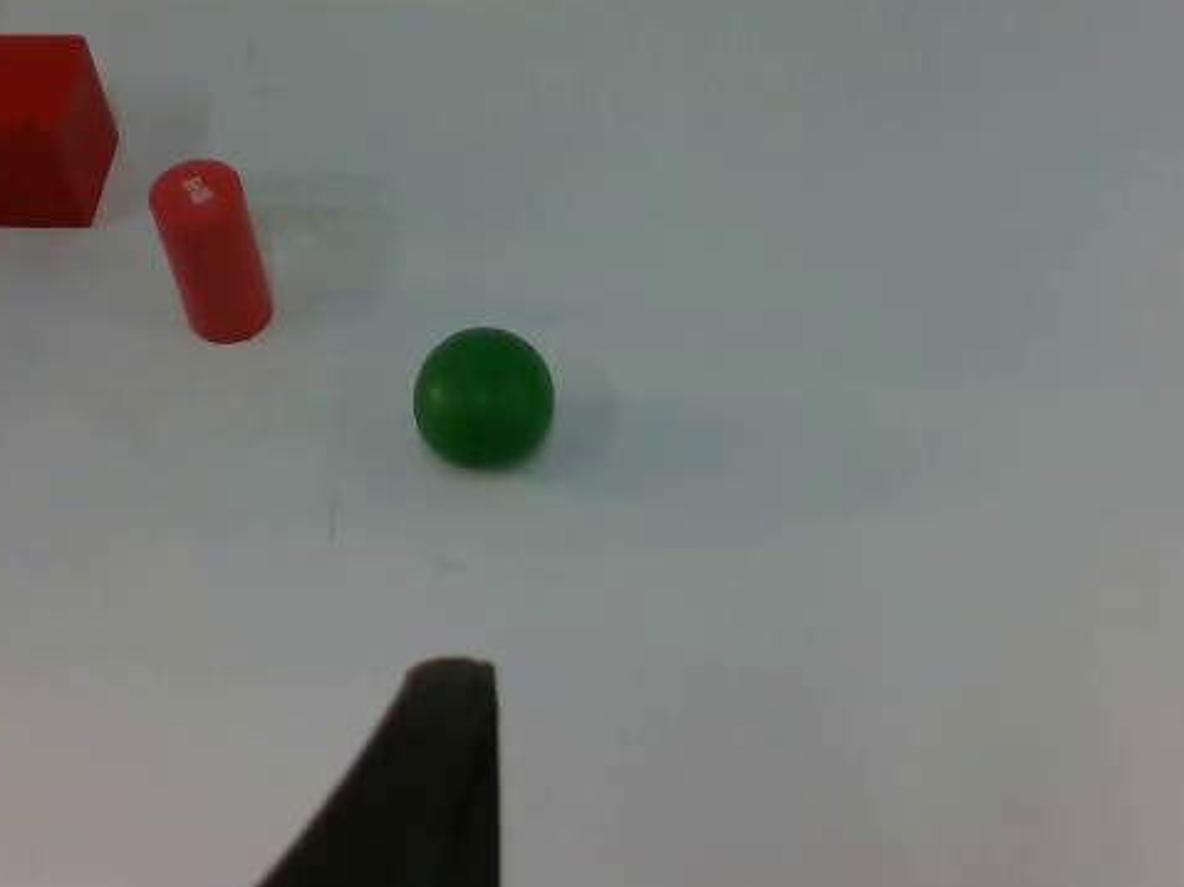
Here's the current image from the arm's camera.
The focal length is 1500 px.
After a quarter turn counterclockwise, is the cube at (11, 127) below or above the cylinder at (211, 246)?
below
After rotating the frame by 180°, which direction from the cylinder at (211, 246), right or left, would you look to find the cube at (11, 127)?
right
